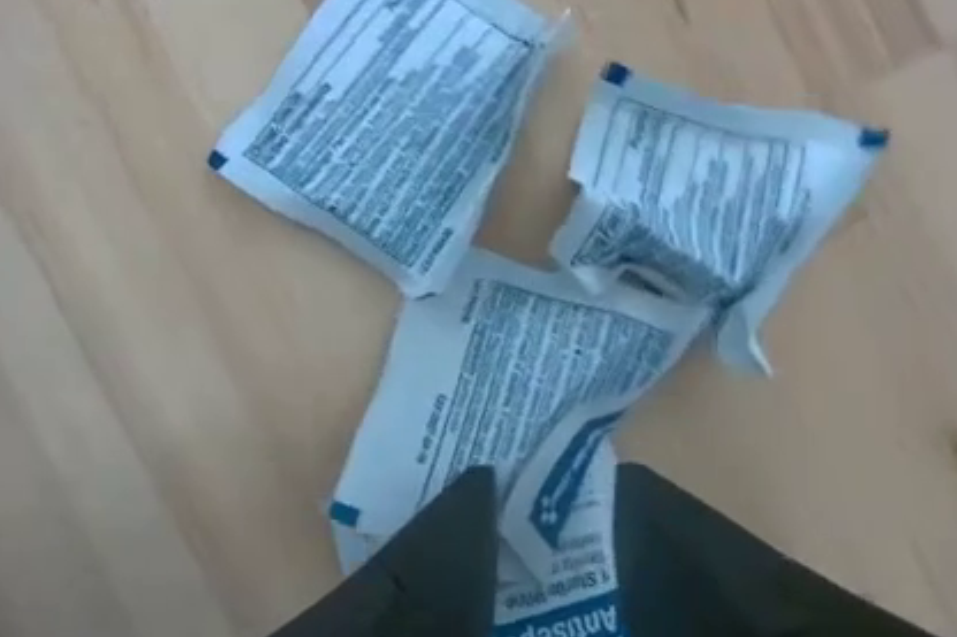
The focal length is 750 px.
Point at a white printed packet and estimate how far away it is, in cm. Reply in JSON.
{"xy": [366, 148], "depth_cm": 11.5}
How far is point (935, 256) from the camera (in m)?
0.129
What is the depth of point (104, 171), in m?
0.116
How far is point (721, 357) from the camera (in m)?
0.125
